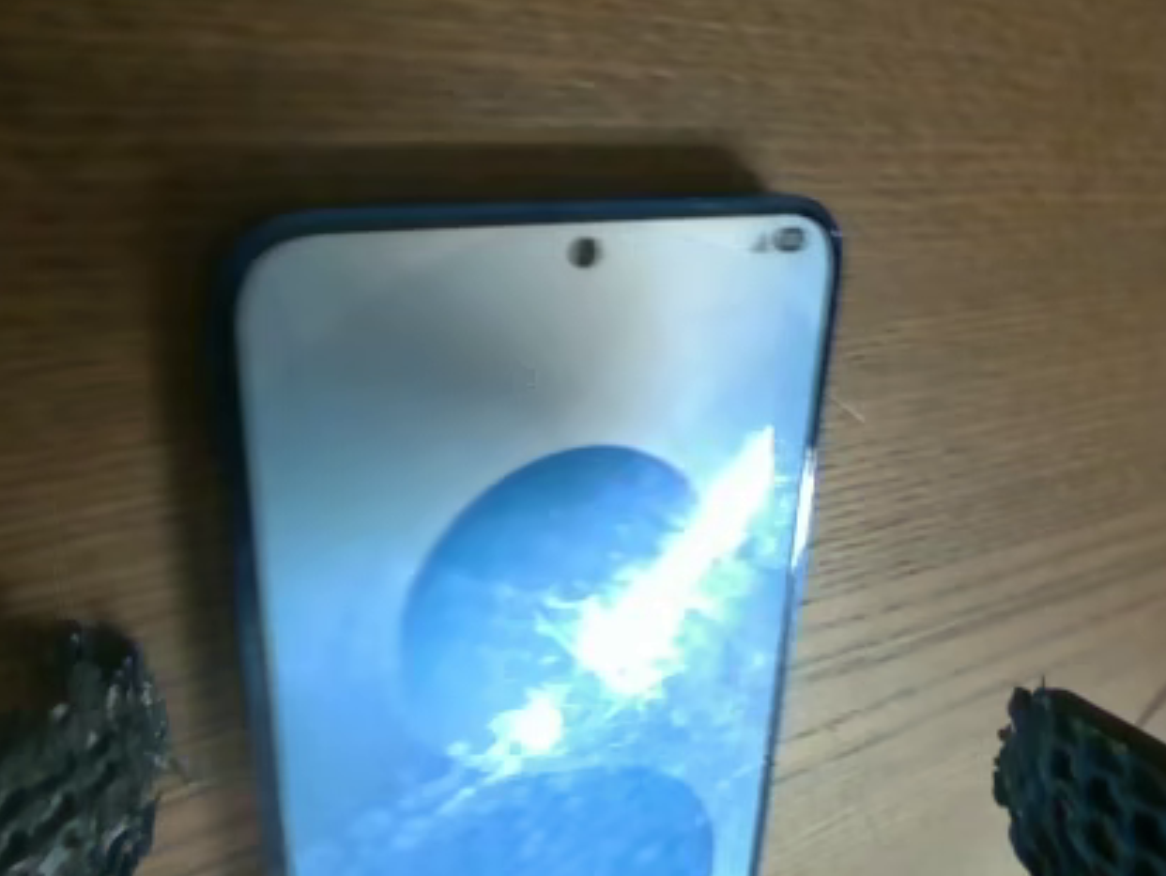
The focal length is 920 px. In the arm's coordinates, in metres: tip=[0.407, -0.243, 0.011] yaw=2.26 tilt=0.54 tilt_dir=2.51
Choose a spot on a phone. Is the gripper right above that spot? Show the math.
Phone: at (528, 373)
Going straight down, the gripper lands at: (519, 652)
Offset right in the image ≈ 0.001 m
Offset up in the image ≈ 0.034 m
Image right, in the arm's axes = (cos(yaw), sin(yaw)) = (cos(2.26), sin(2.26)) = (-0.636, 0.772)
Image up, in the arm's axes = (-sin(yaw), cos(yaw)) = (-0.772, -0.636)
Move = offset right × image right + offset up × image up = 0.001 × (-0.636, 0.772) + 0.034 × (-0.772, -0.636) = (-0.027, -0.021) m
Target = tip + move = (0.407, -0.243) + (-0.027, -0.021) = (0.380, -0.264) m
Length of the move = √((-0.027)² + (-0.021)²) = 0.034 m
Lined up (within 0.02 m)? 0.034 ≥ 0.02, so no
